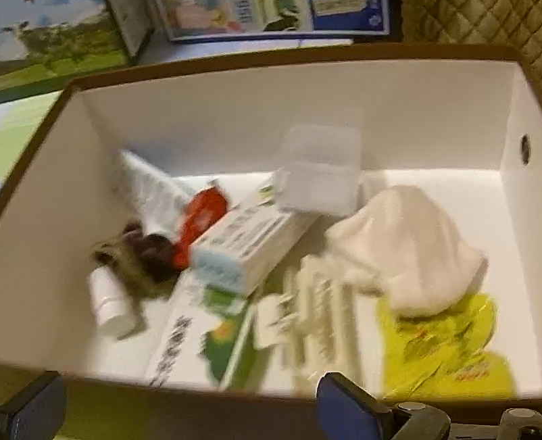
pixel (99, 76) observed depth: 36.5 cm.
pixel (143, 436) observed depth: 24.4 cm.
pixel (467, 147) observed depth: 37.7 cm.
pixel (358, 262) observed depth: 31.7 cm.
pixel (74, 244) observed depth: 36.9 cm.
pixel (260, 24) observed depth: 56.8 cm.
